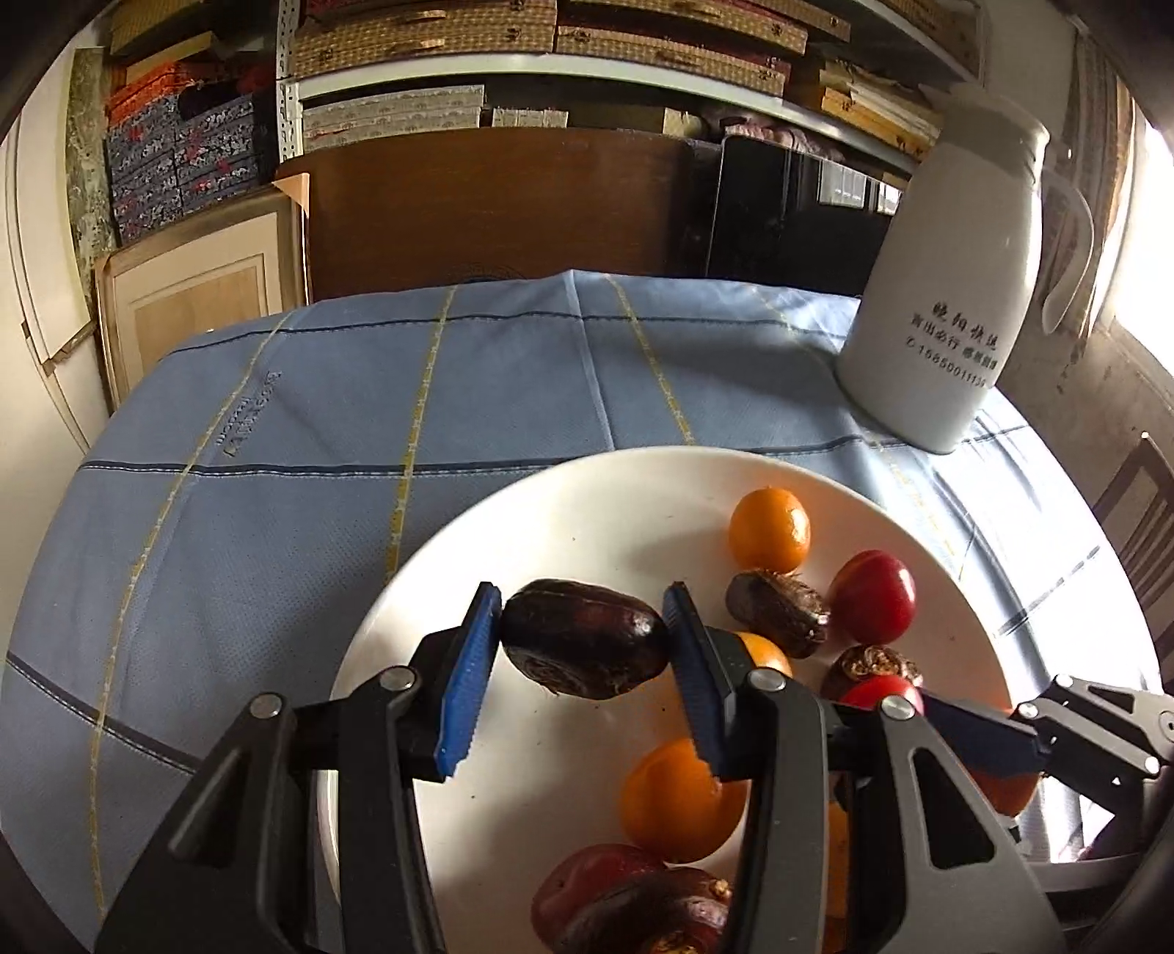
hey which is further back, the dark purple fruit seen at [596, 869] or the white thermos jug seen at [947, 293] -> the white thermos jug
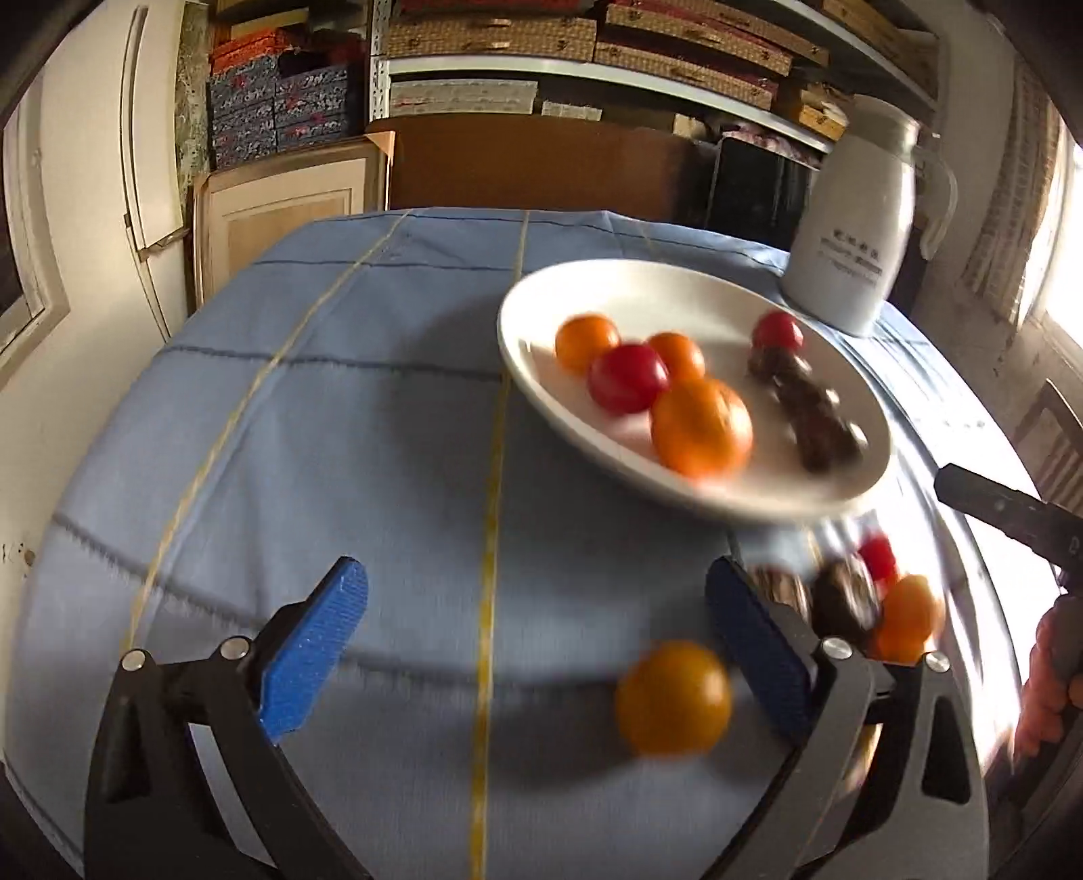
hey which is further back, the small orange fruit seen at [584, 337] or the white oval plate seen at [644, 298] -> the white oval plate
